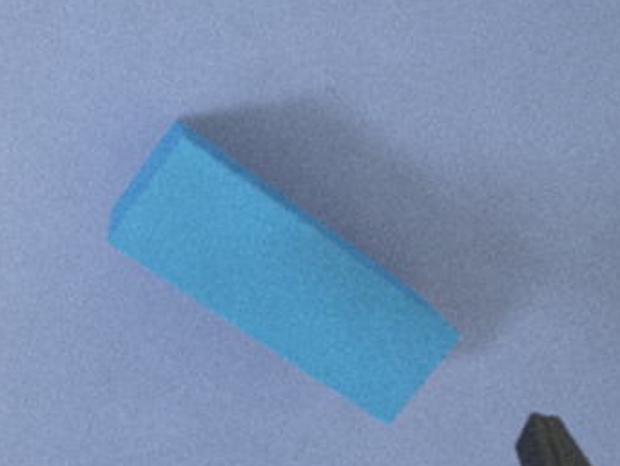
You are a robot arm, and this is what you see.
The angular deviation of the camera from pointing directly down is 19°.
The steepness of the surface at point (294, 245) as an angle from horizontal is 0°.
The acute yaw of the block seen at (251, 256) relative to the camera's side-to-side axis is 38°.
